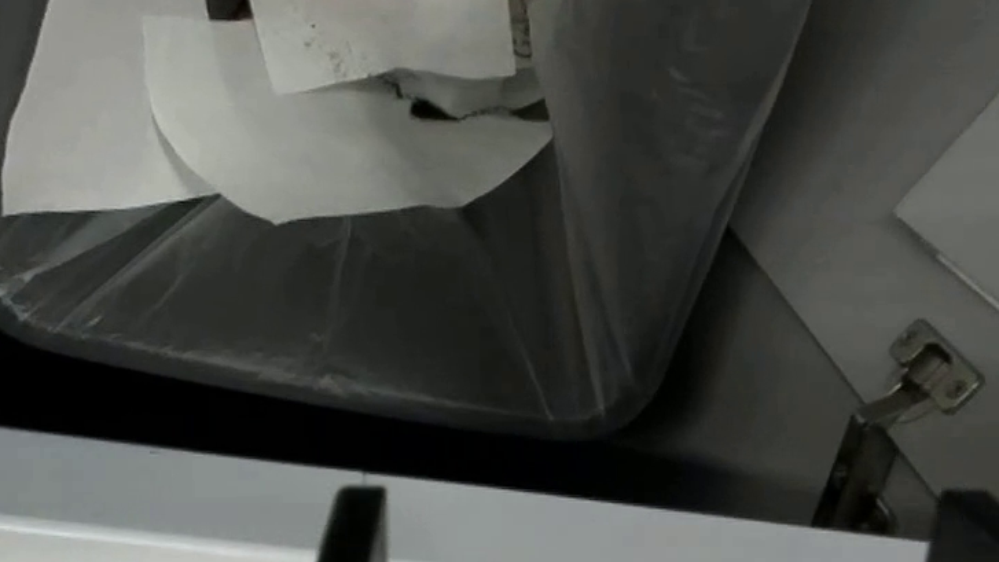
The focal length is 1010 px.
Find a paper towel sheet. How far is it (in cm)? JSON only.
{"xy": [326, 153], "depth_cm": 65.1}
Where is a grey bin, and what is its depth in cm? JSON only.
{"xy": [485, 318], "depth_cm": 61.2}
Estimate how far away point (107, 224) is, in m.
0.57
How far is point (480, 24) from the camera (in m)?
0.63
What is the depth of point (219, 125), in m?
0.62
